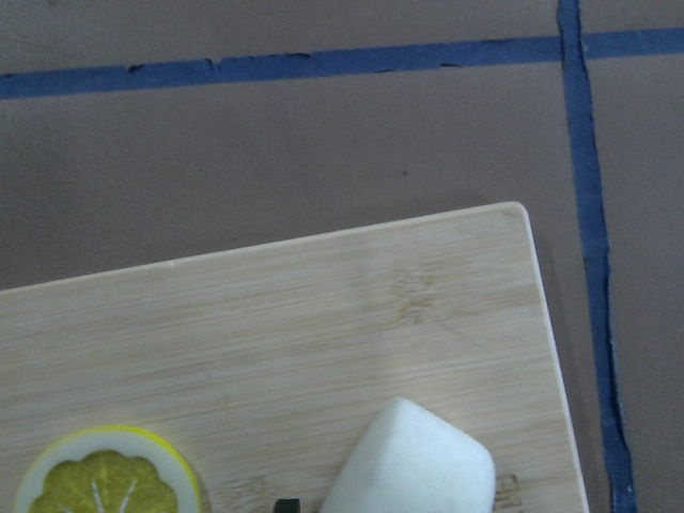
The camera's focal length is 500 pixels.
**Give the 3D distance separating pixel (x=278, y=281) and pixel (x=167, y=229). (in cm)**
Looks like 4.9 centimetres.

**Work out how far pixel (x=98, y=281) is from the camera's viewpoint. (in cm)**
I'd estimate 16.4 centimetres.

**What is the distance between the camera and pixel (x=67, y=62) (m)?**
Roughly 0.186 metres from the viewpoint.

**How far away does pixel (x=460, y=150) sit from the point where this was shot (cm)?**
Looks like 18.2 centimetres.

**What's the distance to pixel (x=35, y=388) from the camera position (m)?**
0.161 metres.

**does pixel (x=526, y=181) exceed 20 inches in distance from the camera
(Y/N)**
N

